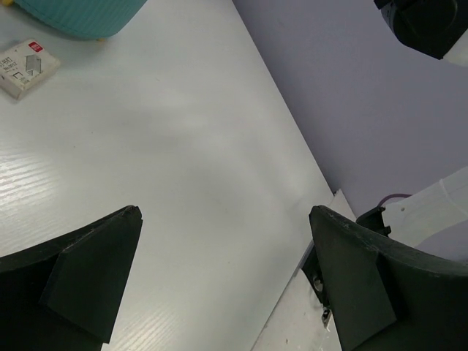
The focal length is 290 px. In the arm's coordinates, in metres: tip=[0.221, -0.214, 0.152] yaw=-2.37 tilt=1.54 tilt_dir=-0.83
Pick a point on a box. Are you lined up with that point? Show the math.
Box: at (25, 67)
Spot straight below the gripper: (95, 274)
Offset right in the image ≈ -0.113 m
Offset up in the image ≈ 0.141 m
Image right, in the arm's axes = (cos(yaw), sin(yaw)) = (cos(-2.37), sin(-2.37)) = (-0.717, -0.697)
Image up, in the arm's axes = (-sin(yaw), cos(yaw)) = (0.697, -0.717)
Move = offset right · image right + offset up · image up = -0.113 · (-0.717, -0.697) + 0.141 · (0.697, -0.717) = (0.179, -0.022) m
Target = tip + move = (0.221, -0.214) + (0.179, -0.022) = (0.400, -0.236) m
Distance to move = √(0.179² + (-0.022)²) = 0.180 m
Lined up (within 0.02 m)? 0.180 ≥ 0.02, so no
